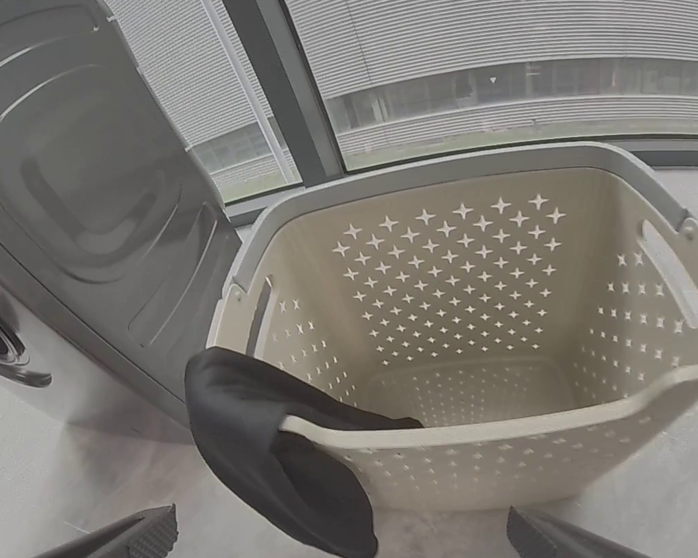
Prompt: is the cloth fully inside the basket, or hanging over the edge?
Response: It's hanging over the rim, with most of it outside the basket.

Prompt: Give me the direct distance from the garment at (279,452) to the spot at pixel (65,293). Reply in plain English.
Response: The distance separating the garment at (279,452) and the spot at pixel (65,293) is roughly 33.0 centimeters.

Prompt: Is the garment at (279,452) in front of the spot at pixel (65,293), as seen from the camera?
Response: yes

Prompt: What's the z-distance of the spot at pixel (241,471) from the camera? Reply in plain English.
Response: The camera is separated from the spot at pixel (241,471) by 20.1 centimeters.

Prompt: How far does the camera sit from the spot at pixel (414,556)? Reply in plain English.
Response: The spot at pixel (414,556) sits 37.6 centimeters from the camera.

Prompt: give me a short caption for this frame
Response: Dark cloth draped over a laundry basket

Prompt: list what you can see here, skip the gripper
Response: A beige perforated basket, a black cloth, a grey appliance, and a window with a building outside.

